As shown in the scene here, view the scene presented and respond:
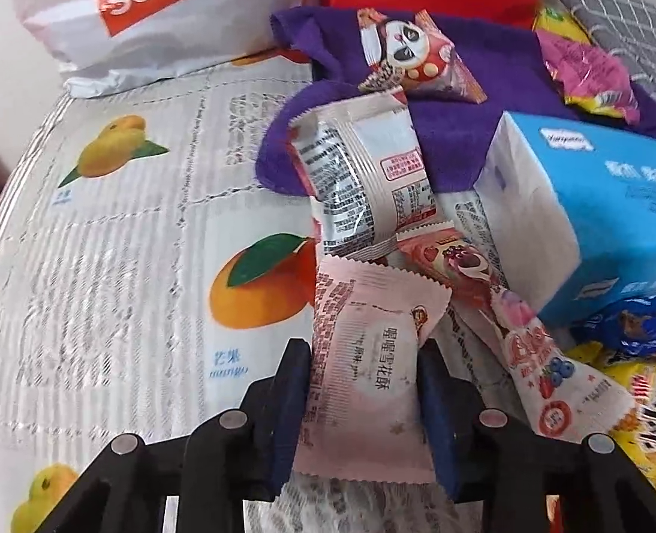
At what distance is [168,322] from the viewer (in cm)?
15.3

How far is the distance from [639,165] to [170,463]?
0.713 feet

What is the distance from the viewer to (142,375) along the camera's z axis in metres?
0.139

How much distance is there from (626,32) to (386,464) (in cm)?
56.6

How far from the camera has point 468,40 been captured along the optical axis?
0.291 m

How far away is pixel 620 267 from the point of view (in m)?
0.112

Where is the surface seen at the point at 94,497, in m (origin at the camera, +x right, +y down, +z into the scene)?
(-0.048, 0.046, 0.052)

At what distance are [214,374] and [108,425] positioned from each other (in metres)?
0.056

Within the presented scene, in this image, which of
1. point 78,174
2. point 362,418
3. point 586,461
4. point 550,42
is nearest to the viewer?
point 586,461

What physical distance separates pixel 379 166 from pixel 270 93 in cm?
14.4

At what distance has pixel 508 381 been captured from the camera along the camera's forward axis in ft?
0.450

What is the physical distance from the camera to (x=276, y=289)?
0.531ft

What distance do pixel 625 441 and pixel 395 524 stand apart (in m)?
0.095

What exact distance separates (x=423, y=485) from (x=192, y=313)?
119 millimetres

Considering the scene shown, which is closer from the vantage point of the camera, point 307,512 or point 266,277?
point 307,512

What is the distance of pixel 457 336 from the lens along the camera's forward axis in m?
0.150

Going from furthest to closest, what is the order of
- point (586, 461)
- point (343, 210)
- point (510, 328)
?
1. point (343, 210)
2. point (510, 328)
3. point (586, 461)

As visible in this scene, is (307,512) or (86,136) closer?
(307,512)

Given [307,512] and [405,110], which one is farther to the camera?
[405,110]

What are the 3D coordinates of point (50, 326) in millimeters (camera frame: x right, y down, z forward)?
(-145, 32, 149)

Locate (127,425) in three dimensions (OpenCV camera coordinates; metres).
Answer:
(-0.085, 0.066, 0.127)

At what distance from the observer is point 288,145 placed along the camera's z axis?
140 mm

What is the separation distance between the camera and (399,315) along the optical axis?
115mm
